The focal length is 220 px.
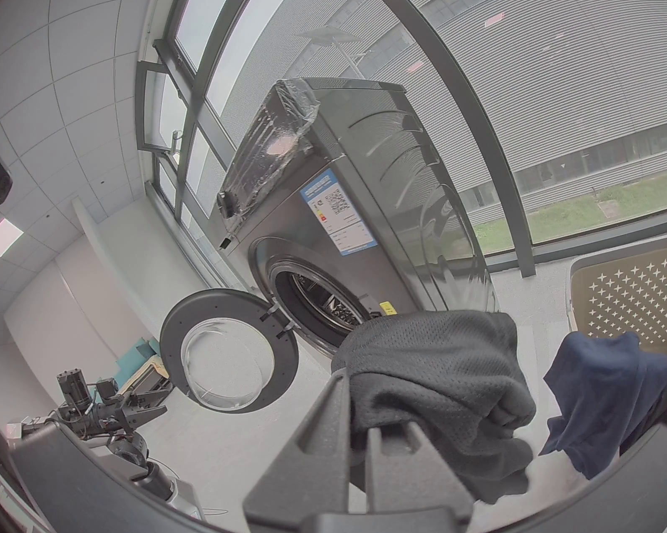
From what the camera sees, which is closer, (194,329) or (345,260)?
(345,260)

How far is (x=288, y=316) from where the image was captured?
691 millimetres

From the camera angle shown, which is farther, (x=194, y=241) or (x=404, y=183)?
(x=194, y=241)

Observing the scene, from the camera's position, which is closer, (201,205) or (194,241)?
(201,205)

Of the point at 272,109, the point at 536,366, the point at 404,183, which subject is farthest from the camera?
the point at 536,366

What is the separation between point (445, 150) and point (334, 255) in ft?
2.474

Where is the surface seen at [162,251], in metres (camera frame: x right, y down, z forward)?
(-3.074, -0.234, 3.359)

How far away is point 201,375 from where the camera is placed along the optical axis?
2.000 feet

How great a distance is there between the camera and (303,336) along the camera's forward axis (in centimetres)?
71.1

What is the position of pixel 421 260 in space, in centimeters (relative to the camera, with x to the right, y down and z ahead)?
(12.9, -0.8, 30.3)

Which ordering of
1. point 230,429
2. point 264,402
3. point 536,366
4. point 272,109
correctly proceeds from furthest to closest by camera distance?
point 230,429
point 264,402
point 536,366
point 272,109

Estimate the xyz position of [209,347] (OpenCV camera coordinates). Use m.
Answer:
(-0.386, 0.252, 0.608)

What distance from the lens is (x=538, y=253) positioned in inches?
26.82

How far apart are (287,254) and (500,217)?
881mm

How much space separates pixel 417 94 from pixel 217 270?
13.434 ft

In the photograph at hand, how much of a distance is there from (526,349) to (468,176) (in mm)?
683

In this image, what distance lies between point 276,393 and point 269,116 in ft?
2.542

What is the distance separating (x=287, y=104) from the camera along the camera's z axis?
0.207m

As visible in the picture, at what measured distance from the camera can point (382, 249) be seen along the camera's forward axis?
0.861 ft

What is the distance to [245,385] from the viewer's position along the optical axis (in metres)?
0.661

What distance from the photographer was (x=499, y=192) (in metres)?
0.609

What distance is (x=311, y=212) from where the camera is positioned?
295 millimetres

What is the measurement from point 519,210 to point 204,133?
2.024 m
